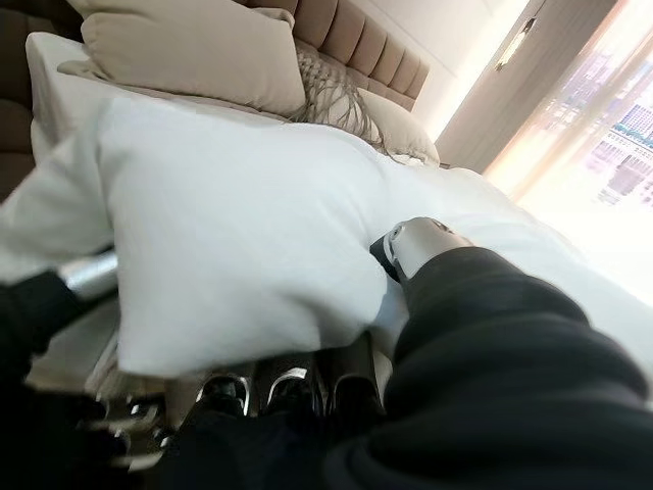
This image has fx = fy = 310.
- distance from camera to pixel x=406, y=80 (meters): 1.814
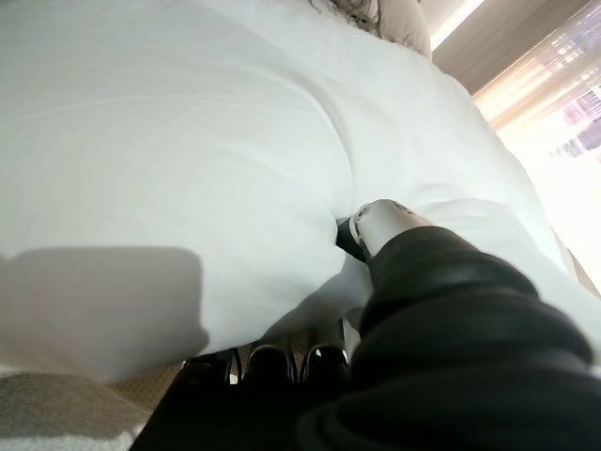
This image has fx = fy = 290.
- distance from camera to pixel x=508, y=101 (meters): 2.502
